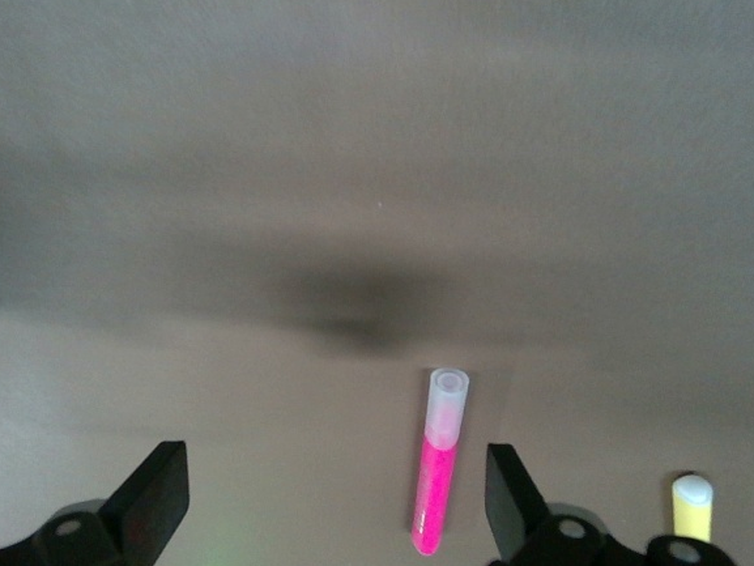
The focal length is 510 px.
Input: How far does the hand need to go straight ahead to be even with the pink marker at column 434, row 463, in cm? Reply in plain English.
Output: Still 5.9 cm.
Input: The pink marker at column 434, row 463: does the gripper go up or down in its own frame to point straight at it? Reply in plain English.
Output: The gripper should go down.
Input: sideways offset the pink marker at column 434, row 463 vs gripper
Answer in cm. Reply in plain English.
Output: 4.0 cm to the right, more or less.
